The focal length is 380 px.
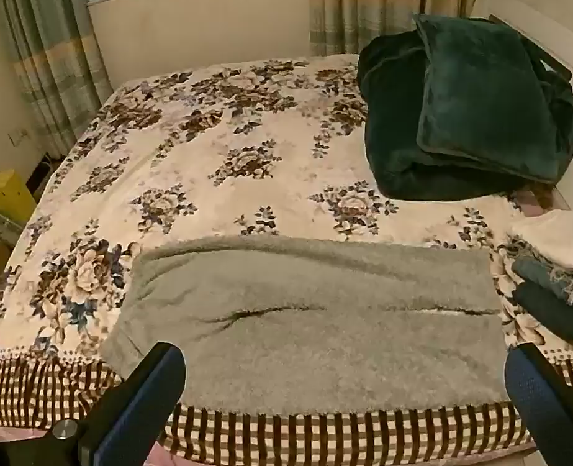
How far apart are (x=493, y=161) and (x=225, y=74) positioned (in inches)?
51.40

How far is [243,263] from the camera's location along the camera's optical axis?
91.5 cm

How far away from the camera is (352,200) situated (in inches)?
41.22

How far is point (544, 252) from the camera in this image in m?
0.769

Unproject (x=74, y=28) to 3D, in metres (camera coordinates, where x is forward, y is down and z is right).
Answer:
(1.675, -1.131, -1.260)

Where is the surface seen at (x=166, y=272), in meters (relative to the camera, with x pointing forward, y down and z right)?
(0.927, 0.098, -0.308)

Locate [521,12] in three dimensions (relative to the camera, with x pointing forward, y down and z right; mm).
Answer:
(1137, -929, 927)

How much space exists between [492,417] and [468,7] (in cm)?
190.9

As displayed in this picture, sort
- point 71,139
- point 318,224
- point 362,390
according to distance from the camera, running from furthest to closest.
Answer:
point 71,139 > point 318,224 > point 362,390

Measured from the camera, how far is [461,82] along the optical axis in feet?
2.887

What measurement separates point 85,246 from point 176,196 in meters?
0.323

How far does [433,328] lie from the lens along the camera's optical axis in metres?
0.735

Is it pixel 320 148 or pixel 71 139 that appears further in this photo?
pixel 71 139

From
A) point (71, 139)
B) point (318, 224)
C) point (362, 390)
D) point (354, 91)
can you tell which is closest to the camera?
point (362, 390)

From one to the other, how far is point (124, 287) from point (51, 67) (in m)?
1.730

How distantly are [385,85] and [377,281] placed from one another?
2.037ft

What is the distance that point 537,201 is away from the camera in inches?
38.73

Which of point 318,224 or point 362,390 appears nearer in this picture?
point 362,390

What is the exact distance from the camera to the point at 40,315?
0.869m

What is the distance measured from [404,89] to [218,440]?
3.347 ft

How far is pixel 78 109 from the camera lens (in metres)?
2.007

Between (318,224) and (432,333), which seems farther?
(318,224)

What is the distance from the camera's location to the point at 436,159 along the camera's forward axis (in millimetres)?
903
